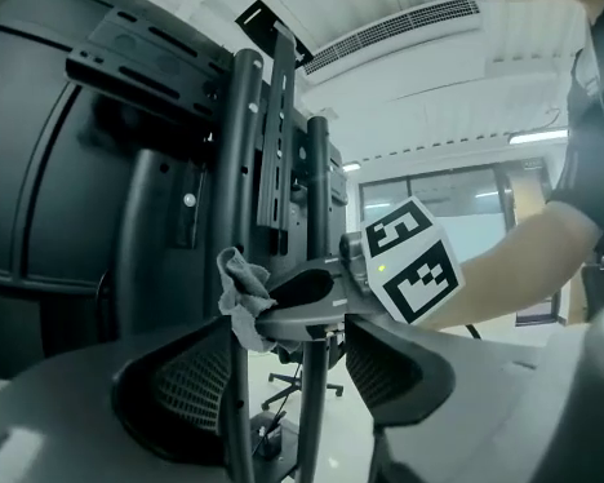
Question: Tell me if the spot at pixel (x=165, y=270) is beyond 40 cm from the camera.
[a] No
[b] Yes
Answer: a

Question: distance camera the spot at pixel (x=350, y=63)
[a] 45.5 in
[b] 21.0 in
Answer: a

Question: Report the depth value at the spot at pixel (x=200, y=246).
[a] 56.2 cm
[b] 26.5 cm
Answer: b

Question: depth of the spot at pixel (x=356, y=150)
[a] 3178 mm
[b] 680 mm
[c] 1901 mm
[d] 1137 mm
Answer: a

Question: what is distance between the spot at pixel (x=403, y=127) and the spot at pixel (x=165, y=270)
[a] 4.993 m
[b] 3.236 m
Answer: b

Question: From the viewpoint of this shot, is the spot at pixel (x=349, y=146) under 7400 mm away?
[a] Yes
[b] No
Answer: a

